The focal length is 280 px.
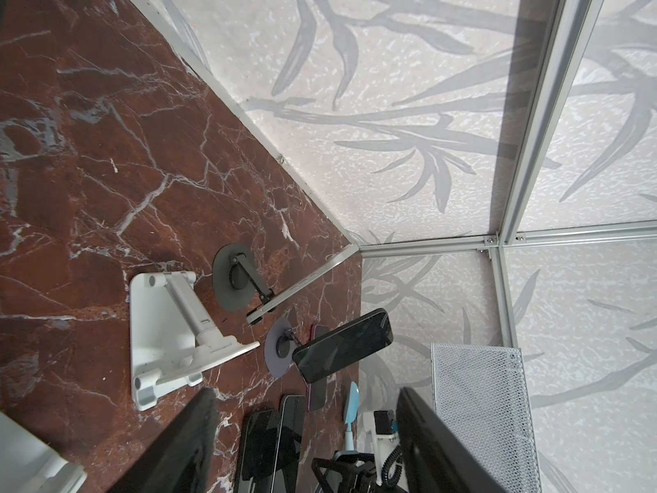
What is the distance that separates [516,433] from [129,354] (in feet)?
2.48

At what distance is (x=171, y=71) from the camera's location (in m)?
0.29

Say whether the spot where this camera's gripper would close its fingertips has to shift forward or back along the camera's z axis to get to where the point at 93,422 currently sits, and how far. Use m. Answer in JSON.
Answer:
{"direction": "forward", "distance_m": 0.109}

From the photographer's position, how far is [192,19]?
1.025 ft

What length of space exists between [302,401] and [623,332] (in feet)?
2.31

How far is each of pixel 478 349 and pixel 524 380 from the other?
9.6cm

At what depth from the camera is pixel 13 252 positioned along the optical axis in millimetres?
169

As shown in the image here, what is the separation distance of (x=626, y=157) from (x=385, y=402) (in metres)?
0.70

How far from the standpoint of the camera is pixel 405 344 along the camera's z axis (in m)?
0.81

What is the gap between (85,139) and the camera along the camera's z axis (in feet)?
0.70

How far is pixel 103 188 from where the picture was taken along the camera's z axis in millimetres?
222

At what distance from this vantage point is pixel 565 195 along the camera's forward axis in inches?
24.10

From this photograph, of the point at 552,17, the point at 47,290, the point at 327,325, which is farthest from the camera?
the point at 327,325

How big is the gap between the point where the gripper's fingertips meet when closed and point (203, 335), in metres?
0.17

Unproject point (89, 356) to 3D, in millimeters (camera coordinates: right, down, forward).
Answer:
(-190, 82, 205)

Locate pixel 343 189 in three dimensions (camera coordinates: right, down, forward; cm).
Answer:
(3.2, -12.2, 63.2)

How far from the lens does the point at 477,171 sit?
55.7cm

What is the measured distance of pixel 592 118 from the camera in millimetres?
434

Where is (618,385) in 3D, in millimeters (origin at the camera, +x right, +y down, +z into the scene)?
(599, 271, 626)

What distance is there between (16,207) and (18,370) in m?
0.10

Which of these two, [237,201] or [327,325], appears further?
[327,325]

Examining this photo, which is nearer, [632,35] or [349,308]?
[632,35]

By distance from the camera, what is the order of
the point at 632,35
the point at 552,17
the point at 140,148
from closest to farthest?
the point at 140,148 < the point at 552,17 < the point at 632,35

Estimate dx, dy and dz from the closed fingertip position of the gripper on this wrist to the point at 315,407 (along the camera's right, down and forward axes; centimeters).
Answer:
(-2.0, 23.4, 42.7)

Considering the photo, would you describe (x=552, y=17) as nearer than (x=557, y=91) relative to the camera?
Yes

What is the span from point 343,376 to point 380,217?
0.39 metres

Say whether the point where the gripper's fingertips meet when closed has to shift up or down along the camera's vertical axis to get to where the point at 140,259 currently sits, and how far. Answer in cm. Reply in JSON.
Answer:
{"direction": "up", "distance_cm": 3.9}
